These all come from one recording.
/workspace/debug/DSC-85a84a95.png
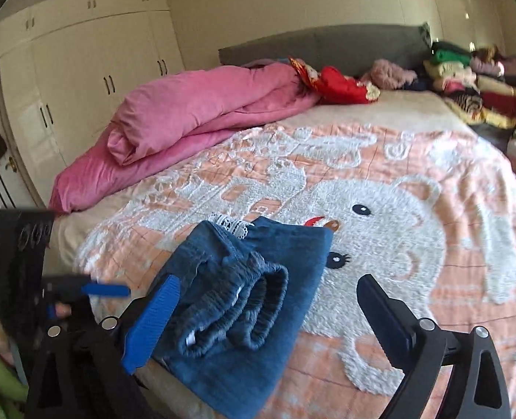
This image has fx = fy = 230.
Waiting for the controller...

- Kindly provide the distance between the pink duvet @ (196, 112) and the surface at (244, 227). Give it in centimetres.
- Around 50.1 centimeters, point to point.
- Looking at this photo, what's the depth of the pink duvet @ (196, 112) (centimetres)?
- It's roughly 63.3 centimeters from the lens.
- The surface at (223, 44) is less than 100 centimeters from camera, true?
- nope
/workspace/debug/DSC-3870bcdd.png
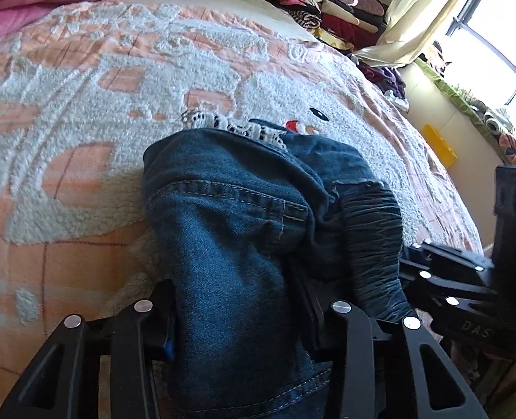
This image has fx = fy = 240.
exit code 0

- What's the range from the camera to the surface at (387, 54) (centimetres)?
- Somewhere near 127.1 centimeters.
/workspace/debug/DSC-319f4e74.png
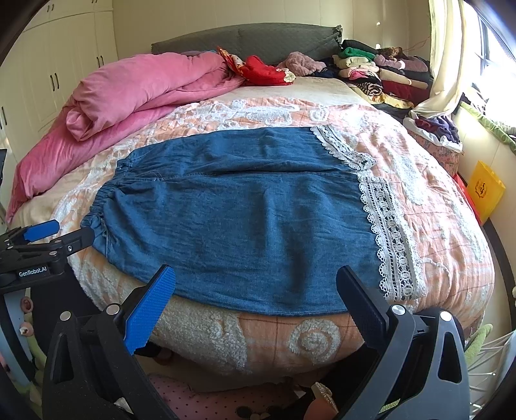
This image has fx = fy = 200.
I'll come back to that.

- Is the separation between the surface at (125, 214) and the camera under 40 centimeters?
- yep
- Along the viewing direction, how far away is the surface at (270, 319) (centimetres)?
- Maybe 18.8 centimeters.
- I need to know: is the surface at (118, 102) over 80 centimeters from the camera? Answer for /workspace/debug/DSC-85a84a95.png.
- yep
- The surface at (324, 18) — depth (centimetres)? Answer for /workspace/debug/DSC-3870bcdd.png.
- I'd say 126.2 centimeters.
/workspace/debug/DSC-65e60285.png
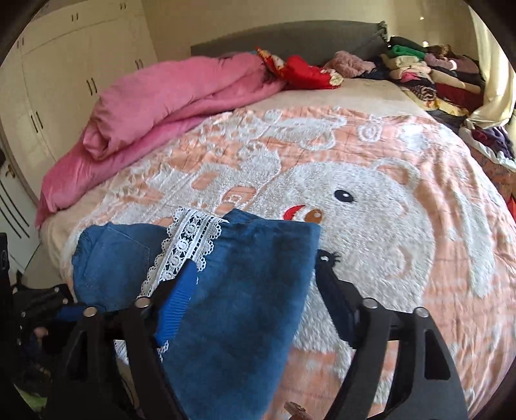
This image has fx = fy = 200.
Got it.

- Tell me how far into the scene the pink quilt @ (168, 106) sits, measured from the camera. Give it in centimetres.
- Roughly 50.7 centimeters from the viewpoint.
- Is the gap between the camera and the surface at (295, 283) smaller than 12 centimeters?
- nope
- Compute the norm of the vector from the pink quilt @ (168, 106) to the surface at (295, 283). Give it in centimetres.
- Approximately 59.9 centimeters.
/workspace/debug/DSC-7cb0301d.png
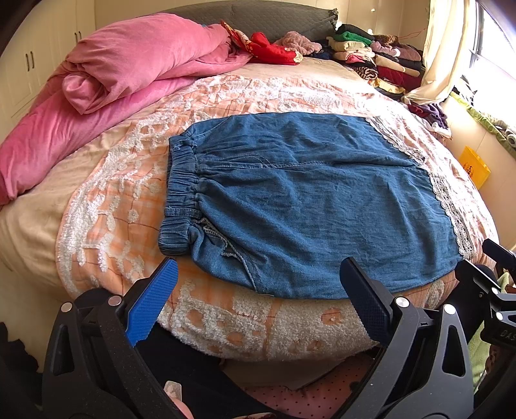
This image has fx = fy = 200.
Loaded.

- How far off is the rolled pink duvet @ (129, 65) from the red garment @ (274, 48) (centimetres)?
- Somewhere around 85.0 centimeters.
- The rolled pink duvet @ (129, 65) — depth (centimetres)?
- Around 28.7 centimeters.
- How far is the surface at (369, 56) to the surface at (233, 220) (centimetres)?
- approx 191.8 centimeters
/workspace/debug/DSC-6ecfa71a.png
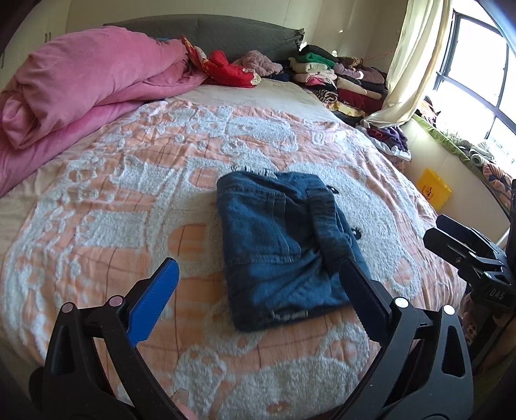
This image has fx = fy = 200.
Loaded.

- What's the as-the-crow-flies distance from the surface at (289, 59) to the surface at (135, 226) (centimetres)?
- Somewhere around 210.4 centimeters.
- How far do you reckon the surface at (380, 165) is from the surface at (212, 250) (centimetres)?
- Estimated: 56.2 centimeters.
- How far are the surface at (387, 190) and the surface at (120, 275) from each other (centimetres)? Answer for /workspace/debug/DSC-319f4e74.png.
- Approximately 42.4 centimeters.
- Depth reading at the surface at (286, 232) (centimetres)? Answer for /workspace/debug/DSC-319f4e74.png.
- Its depth is about 23.4 centimeters.
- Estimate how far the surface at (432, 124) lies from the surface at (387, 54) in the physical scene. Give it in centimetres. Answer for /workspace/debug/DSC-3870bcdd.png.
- 58.4 centimeters or so.
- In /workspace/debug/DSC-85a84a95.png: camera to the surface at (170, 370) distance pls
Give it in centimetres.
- 18.3 centimeters.
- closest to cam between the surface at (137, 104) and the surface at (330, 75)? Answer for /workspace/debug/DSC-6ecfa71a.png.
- It looks like the surface at (137, 104) is nearer.
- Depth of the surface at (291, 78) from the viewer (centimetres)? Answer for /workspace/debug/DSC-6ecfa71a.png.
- I'd say 155.1 centimeters.
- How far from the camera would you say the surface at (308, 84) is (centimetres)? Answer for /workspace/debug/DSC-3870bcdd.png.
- The camera is 35.5 centimeters from the surface at (308, 84).
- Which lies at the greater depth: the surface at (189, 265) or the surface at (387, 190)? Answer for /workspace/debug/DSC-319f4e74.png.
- The surface at (387, 190) is the farther one.
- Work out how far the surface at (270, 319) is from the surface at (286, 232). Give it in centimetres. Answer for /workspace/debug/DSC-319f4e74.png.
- Around 10.2 centimeters, point to point.
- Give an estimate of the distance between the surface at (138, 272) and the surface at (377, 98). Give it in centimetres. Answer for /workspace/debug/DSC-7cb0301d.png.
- 91.8 centimeters
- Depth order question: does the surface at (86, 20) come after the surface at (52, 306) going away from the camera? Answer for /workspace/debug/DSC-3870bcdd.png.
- yep
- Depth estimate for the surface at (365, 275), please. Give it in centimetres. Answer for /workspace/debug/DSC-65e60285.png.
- Around 17.0 centimeters.
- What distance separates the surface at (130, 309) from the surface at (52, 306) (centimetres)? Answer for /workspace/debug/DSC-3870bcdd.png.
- My estimate is 5.9 centimeters.
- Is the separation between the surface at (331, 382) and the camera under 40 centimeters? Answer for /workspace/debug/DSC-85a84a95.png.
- yep
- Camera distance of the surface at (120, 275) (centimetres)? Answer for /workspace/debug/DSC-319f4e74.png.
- It's roughly 22.0 centimeters from the lens.
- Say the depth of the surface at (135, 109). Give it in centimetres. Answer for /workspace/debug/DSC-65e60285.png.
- That's 43.5 centimeters.
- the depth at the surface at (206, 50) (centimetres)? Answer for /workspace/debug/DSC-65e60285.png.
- 169.1 centimeters.
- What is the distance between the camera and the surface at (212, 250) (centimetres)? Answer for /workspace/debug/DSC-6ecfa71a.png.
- It's about 22.2 centimeters away.
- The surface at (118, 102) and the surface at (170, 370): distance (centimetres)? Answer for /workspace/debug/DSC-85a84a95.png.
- Roughly 260.2 centimeters in a straight line.
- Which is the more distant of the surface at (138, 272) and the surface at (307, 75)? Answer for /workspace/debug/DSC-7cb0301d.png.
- The surface at (307, 75) is further away.
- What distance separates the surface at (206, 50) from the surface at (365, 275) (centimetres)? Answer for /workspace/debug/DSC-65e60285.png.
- Just about 256.2 centimeters.
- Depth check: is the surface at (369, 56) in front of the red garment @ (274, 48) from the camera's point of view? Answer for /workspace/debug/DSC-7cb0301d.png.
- nope
